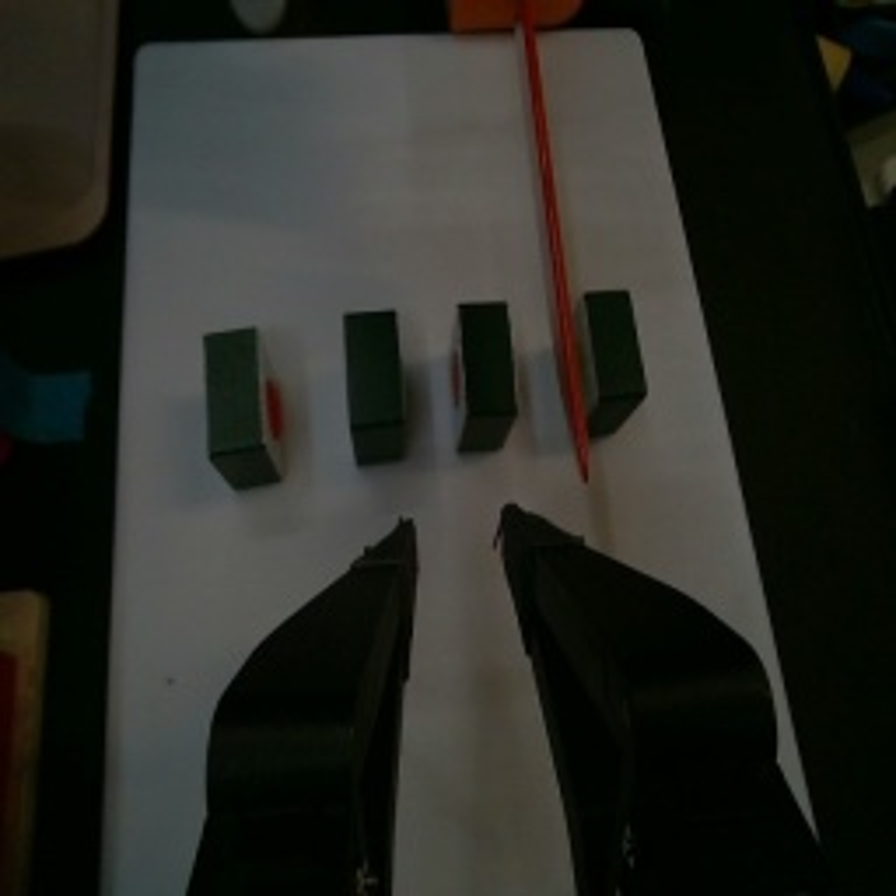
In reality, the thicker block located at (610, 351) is 2.0 centimeters wide.
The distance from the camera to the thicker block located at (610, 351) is 20.1 centimeters.
